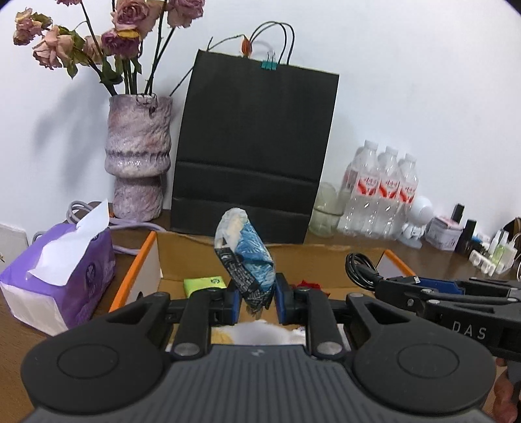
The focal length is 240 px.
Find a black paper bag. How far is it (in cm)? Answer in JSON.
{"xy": [251, 153], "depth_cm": 40.1}
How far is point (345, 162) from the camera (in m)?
0.54
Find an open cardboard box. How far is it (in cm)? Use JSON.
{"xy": [182, 257], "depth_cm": 28.9}
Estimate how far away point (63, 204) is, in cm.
50.6
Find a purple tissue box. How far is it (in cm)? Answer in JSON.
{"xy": [62, 277], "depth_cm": 14.6}
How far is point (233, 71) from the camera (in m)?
0.35
